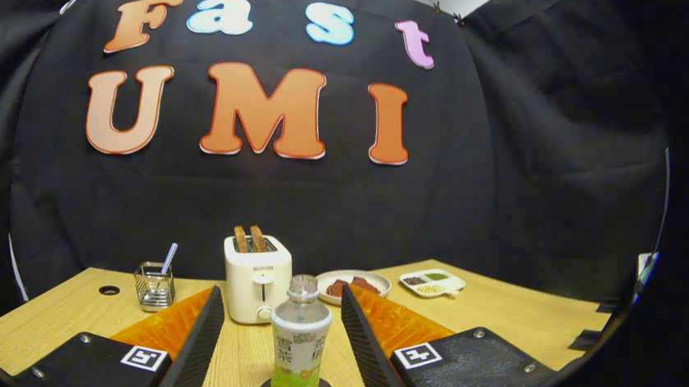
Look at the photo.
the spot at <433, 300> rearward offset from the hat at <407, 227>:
Hat not visible.
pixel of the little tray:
<432, 282>
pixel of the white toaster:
<257, 277>
